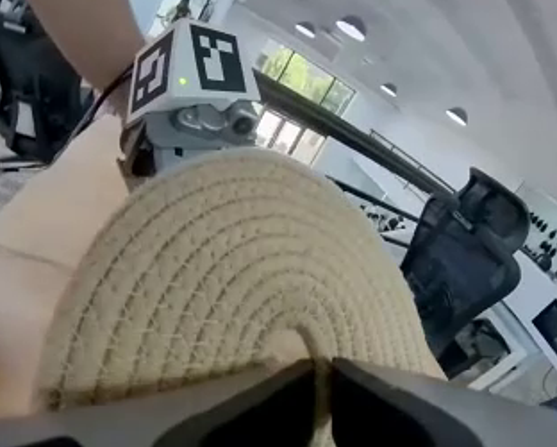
**Question:** What's the depth to pixel (x=291, y=40)?
**Answer:** 6.21 metres

**Question:** Find the depth of pixel (x=425, y=326).
**Answer:** 0.92 metres

**Question:** Pixel (x=311, y=27) is less than 2 metres from camera, true?
**Answer:** No

